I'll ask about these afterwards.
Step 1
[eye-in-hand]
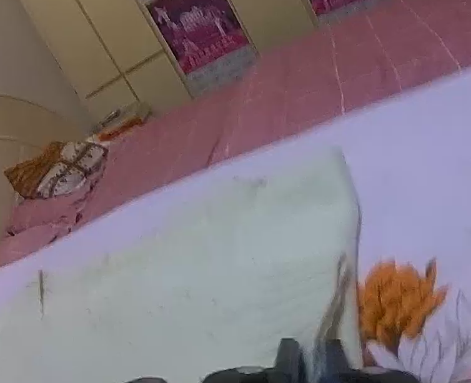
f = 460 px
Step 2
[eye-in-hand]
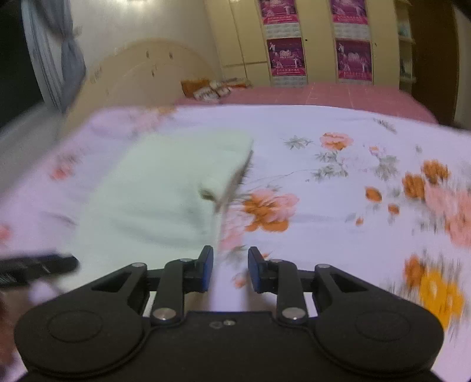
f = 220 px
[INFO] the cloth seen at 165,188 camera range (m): 0.24
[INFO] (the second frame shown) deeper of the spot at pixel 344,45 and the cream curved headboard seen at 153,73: spot at pixel 344,45
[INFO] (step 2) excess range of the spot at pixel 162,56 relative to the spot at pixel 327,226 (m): 1.13
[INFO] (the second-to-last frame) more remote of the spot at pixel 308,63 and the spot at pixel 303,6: spot at pixel 303,6
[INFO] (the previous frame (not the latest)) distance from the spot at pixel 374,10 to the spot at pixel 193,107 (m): 0.79
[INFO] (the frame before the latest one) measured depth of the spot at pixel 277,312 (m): 0.17
